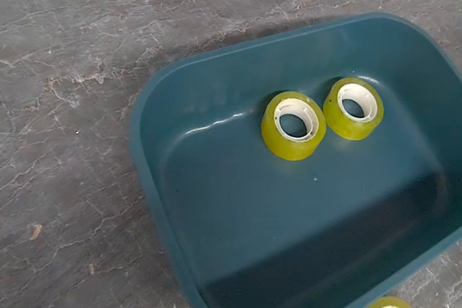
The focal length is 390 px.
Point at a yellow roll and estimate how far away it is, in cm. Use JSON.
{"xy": [355, 90], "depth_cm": 33.0}
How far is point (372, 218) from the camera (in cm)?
29.5
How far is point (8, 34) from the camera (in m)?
0.284
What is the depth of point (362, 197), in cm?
30.2
